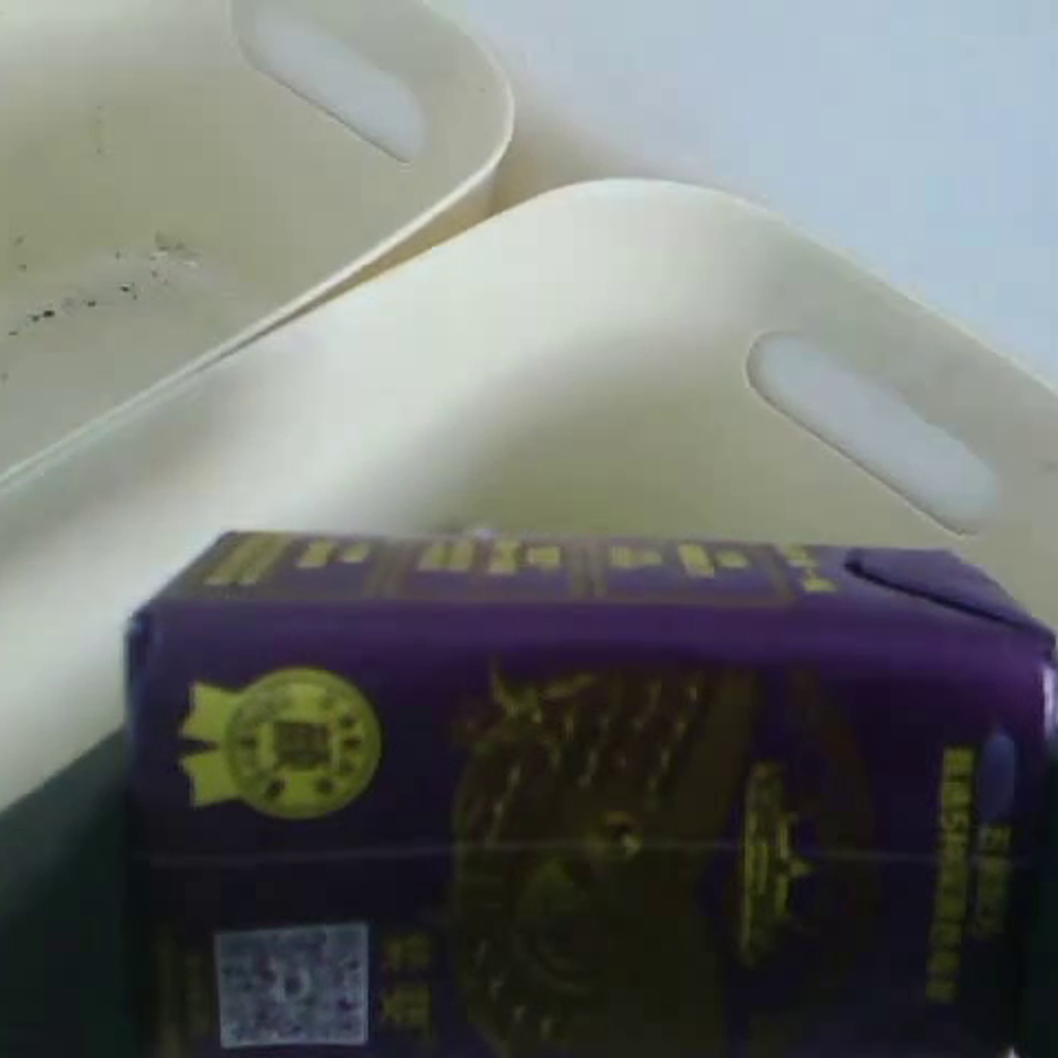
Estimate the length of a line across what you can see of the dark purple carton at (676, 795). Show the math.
True size ≈ 7.7 cm
Endpoints: (133, 795), (1039, 795)
Size in the image = 1039 - 133 = 906 px
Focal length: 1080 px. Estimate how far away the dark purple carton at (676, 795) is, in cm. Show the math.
Distance from the camera = focal length × true size / size in the image = 1080 × 7.7 / 906 = 9.2 cm
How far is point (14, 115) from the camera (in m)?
0.35
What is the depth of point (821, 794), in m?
0.09
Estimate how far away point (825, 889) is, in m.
0.09
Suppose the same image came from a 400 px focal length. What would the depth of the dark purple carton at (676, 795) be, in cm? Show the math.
Distance from the camera = focal length × true size / size in the image = 400 × 7.7 / 906 = 3.4 cm
